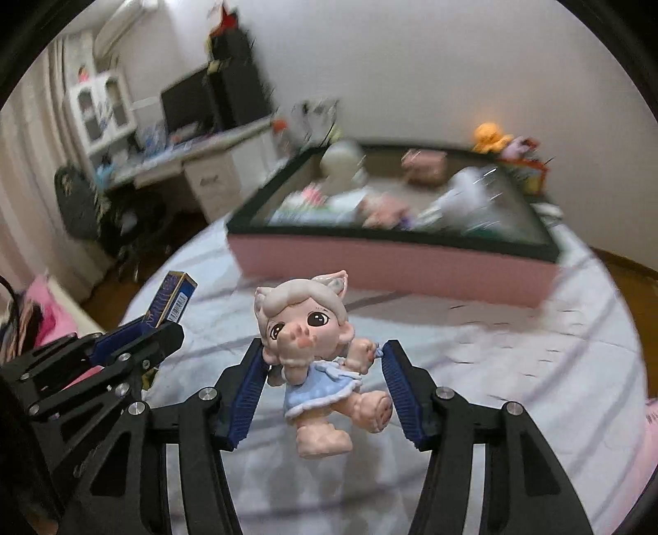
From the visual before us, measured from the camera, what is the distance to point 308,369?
0.313 feet

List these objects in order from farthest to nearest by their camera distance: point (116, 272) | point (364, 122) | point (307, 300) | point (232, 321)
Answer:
point (116, 272) → point (364, 122) → point (232, 321) → point (307, 300)

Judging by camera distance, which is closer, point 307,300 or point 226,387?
point 226,387

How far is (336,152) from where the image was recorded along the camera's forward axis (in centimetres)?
25.9

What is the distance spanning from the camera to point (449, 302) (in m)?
0.171

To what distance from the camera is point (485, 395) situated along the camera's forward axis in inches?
4.58

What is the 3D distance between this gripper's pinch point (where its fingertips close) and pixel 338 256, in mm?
74

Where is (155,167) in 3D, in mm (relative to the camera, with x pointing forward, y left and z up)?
(1022, 890, 604)

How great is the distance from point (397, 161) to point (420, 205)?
0.095m

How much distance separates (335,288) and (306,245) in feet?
0.205

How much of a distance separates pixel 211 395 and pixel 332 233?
12.5 cm

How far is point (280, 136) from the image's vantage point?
1160mm

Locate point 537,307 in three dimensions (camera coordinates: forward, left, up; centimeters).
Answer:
(14.6, -16.8, -2.0)

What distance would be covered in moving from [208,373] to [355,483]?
0.393ft

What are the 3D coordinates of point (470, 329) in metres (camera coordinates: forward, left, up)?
(0.151, -0.101, -0.032)

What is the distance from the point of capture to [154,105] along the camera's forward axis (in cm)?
127.4

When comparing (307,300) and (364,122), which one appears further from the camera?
(364,122)

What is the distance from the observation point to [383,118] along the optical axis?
1049 mm

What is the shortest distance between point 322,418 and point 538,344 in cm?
15.5

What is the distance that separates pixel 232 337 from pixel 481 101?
1.347 meters

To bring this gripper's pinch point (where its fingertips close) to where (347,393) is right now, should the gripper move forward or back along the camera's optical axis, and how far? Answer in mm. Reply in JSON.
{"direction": "back", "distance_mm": 38}

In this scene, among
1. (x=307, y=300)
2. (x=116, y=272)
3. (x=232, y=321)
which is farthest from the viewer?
(x=116, y=272)

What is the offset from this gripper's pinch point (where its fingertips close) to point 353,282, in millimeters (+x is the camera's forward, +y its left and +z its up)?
(64, -22, 36)

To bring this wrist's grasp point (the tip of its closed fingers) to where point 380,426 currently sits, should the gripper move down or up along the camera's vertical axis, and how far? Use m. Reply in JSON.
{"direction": "down", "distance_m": 0.021}

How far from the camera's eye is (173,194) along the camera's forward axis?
1.929 meters

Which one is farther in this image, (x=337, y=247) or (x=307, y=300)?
(x=337, y=247)

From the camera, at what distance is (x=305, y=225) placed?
17.2cm
